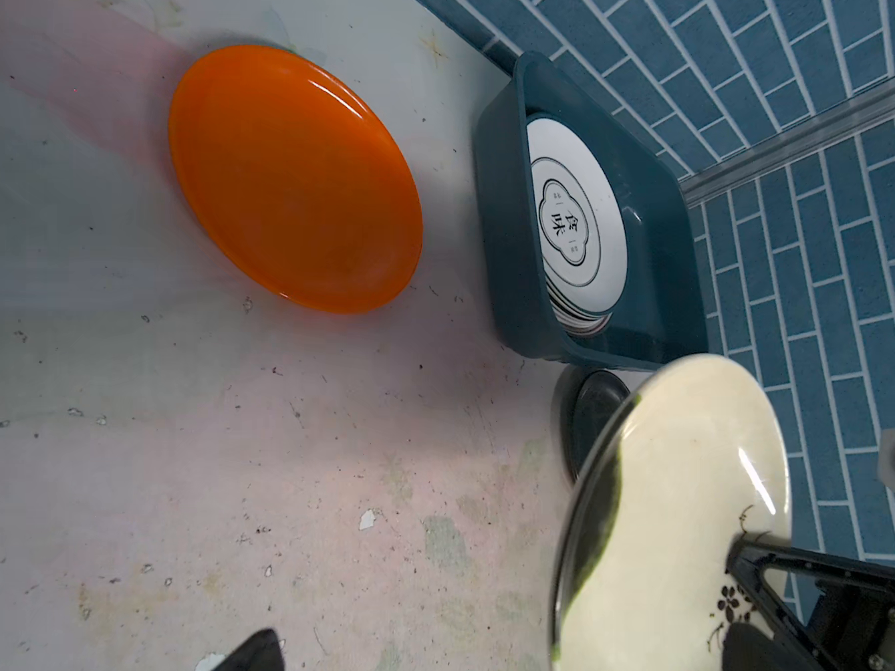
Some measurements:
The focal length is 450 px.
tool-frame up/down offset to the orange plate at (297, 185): Up 7 centimetres
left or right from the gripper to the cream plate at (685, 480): Right
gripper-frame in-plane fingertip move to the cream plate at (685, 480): Right 8 centimetres, down 3 centimetres
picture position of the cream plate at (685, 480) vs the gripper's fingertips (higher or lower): Higher
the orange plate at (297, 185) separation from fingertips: 28 centimetres
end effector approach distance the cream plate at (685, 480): 9 centimetres
